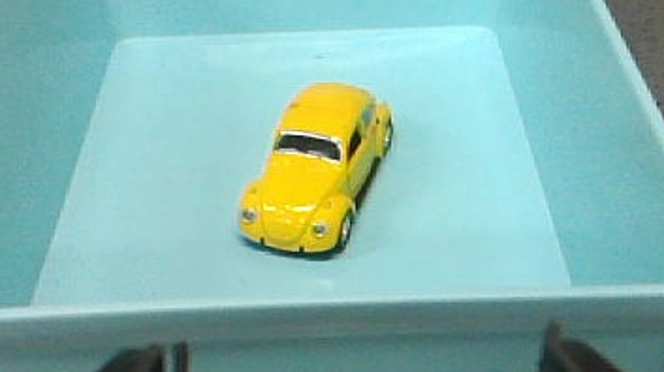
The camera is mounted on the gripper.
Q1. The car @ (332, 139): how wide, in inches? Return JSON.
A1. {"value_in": 1.7}

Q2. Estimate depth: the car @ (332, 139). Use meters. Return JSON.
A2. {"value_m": 0.391}

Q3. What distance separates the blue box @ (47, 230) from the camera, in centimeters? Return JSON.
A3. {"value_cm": 39.6}

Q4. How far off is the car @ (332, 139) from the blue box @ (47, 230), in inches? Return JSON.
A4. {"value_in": 5.0}

